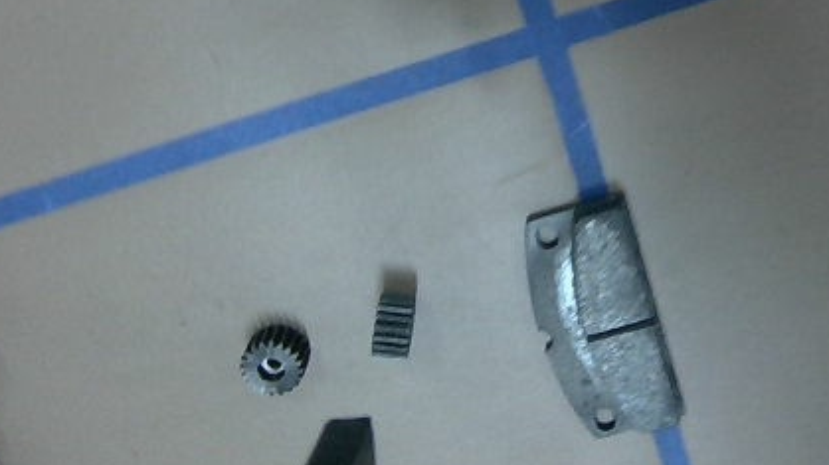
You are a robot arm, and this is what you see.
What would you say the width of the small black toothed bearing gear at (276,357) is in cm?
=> 2.1cm.
